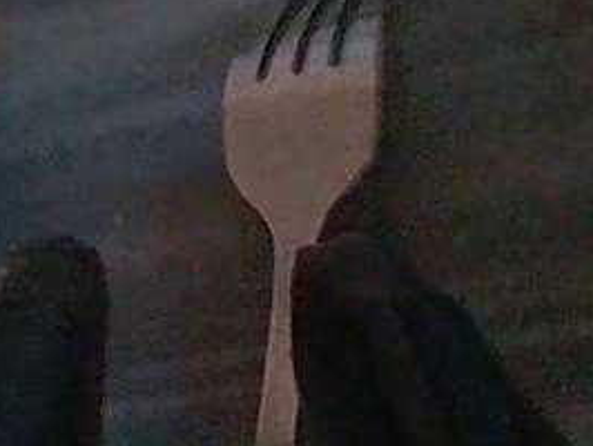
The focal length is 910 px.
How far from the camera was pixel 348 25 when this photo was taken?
0.503ft

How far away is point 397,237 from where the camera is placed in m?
0.129

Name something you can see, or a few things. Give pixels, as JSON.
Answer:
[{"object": "fork", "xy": [286, 257]}]

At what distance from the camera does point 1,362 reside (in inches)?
2.74

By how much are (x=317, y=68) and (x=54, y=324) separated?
0.080 metres

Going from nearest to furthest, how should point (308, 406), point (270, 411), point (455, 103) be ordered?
point (308, 406)
point (270, 411)
point (455, 103)

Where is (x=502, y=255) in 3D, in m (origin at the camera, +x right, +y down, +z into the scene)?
(0.027, 0.004, 0.125)

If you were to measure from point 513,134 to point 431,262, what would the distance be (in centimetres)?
2.5

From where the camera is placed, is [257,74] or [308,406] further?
[257,74]

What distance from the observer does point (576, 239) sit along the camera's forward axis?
0.408ft

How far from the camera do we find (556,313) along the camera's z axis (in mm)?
118

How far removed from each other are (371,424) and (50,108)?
0.105m

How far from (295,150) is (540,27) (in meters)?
0.044

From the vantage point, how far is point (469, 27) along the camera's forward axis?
0.151 metres

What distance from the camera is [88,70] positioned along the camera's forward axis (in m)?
0.162

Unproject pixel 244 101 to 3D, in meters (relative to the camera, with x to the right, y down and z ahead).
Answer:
(-0.009, -0.019, 0.145)

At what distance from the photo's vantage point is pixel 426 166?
135 mm

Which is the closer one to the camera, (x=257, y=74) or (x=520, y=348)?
(x=520, y=348)
